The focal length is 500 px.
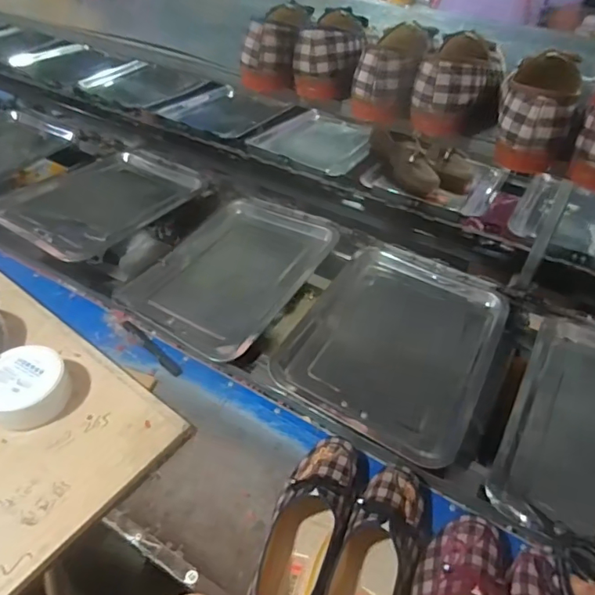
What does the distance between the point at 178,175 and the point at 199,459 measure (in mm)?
666

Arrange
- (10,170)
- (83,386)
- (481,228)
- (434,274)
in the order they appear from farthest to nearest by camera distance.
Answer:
(10,170), (481,228), (434,274), (83,386)

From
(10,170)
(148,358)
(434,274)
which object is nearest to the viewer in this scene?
(148,358)

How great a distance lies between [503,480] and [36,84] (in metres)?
1.568

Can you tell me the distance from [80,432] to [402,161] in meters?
0.829

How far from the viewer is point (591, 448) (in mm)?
821

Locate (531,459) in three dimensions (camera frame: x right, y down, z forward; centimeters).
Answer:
(30.5, 21.0, 64.3)

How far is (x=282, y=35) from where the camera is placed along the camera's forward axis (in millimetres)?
572

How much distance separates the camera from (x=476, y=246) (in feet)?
3.206

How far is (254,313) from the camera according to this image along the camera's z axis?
83.1 cm

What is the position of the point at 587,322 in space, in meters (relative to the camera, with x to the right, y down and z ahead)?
(0.452, 0.040, 0.772)

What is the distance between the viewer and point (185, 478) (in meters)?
0.640

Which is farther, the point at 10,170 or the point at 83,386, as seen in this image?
the point at 10,170

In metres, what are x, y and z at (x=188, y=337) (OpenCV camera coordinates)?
(-0.174, 0.064, 0.787)

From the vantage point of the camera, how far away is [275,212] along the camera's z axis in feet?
3.203

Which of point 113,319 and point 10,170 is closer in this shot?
point 113,319

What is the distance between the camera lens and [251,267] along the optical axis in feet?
2.997

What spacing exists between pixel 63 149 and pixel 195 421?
86.8 centimetres

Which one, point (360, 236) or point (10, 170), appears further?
point (10, 170)

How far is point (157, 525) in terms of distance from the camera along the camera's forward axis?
1.932 ft

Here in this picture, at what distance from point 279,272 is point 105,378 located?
0.348 m

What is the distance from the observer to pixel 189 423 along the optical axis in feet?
2.239

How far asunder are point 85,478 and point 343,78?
1.872ft
